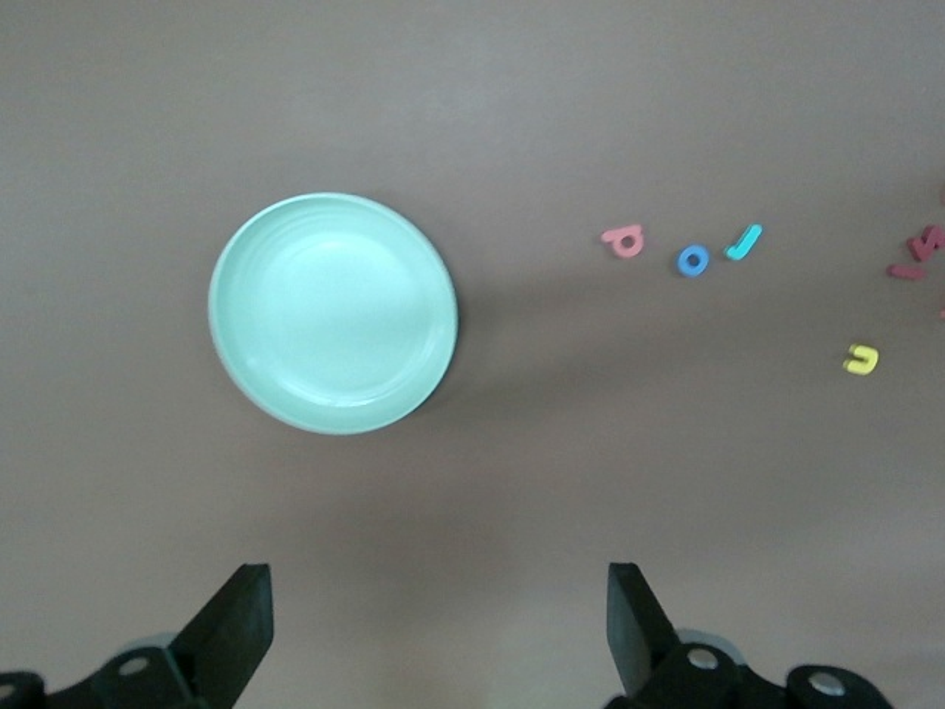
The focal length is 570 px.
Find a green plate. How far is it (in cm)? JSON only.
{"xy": [332, 296], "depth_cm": 47.6}
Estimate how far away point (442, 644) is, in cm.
58.3
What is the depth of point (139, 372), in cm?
49.7
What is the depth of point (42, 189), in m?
0.452
